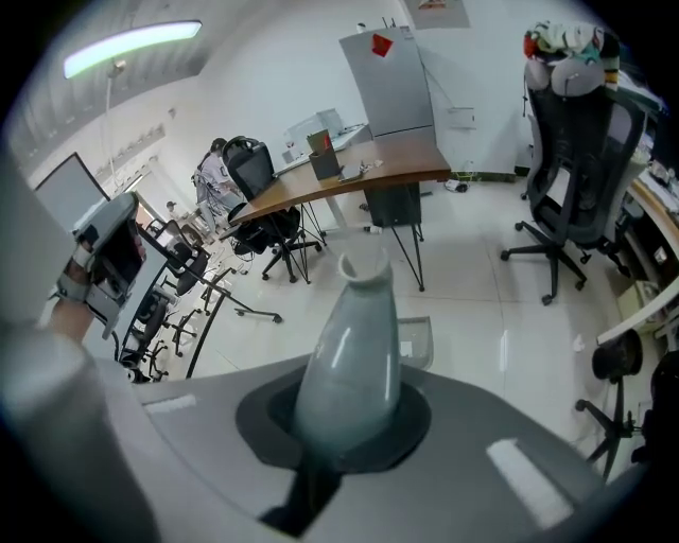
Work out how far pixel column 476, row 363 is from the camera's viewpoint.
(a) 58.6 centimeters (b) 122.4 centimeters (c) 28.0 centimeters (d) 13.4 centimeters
(a)

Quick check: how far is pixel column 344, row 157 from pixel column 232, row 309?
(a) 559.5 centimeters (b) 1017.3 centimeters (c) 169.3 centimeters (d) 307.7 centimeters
(c)

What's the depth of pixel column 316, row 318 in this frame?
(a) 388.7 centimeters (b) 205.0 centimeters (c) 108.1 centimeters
(c)

